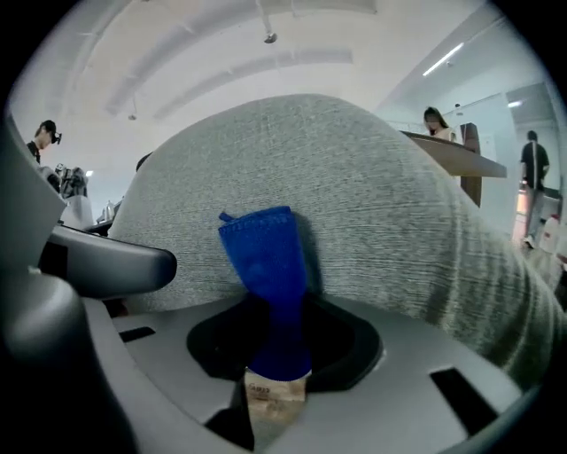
Looking through the camera, the surface at (179, 128) is about 0.114 meters away.
By my estimate, the surface at (291, 319) is 0.088 meters from the camera.
Relative to the camera, the surface at (267, 248) sits at a depth of 0.087 meters.
The 3D distance between the surface at (221, 276) and the surface at (179, 143) comes to 0.148 meters.
In this image, the depth of the surface at (246, 135) is roughly 0.096 meters.
The scene depth at the surface at (221, 276) is 0.100 meters.
The distance from the camera to the surface at (179, 143) is 0.111 meters.
Relative to the camera, the surface at (284, 121) sits at a depth of 0.088 meters.
